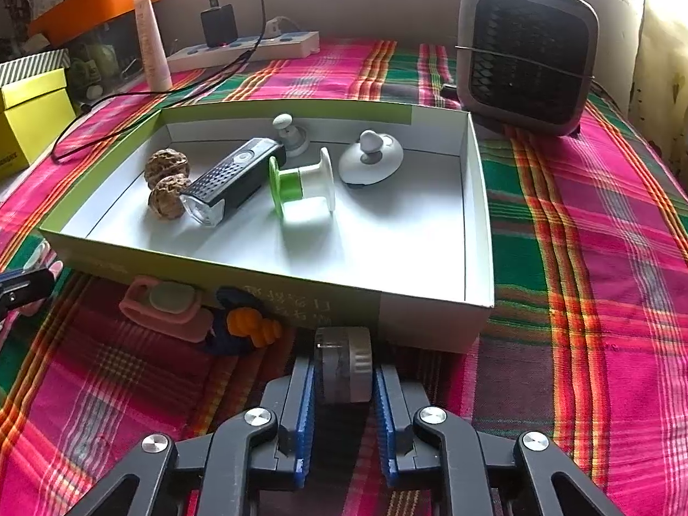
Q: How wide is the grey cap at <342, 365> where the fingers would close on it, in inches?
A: 0.7
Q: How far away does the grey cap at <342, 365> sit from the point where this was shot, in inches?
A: 4.0
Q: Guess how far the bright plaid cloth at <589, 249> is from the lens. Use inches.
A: 6.2
